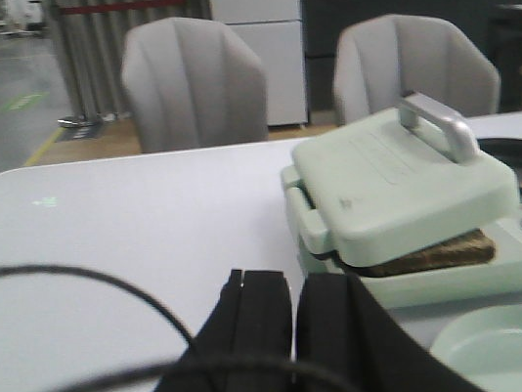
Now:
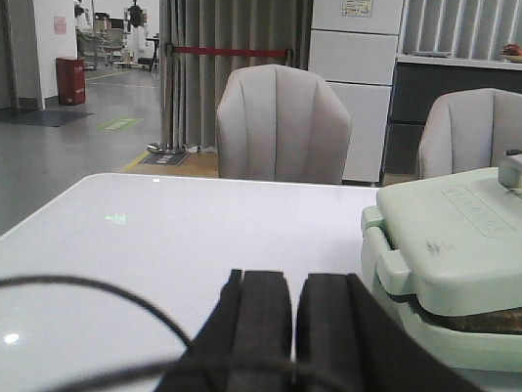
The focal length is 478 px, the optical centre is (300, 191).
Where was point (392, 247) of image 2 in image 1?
[311, 206]
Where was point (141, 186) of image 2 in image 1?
[51, 180]
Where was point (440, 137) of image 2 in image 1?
[352, 73]
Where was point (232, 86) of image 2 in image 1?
[131, 49]
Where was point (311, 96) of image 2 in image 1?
[218, 47]
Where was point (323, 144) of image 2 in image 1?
[240, 95]
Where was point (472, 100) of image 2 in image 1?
[377, 30]
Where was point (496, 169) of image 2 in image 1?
[396, 111]
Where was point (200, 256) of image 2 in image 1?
[127, 246]
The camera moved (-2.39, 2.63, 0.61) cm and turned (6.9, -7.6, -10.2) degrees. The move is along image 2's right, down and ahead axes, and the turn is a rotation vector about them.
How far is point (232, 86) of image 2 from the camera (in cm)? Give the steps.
In image 1: (131, 49)
Lens distortion: small
With the camera's turn undone = (131, 49) rotated by (-6.9, 7.6, 10.2) degrees = (224, 93)
Disparity in x = 224 − 232 = -8 px, too small to triangulate
Depth by eye ≈ 164.9 cm
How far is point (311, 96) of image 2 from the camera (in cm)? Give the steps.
In image 1: (218, 47)
Lens distortion: small
With the camera's turn undone = (218, 47) rotated by (-6.9, 7.6, 10.2) degrees = (304, 103)
Disparity in x = 304 − 311 = -7 px, too small to triangulate
Depth by eye ≈ 173.9 cm
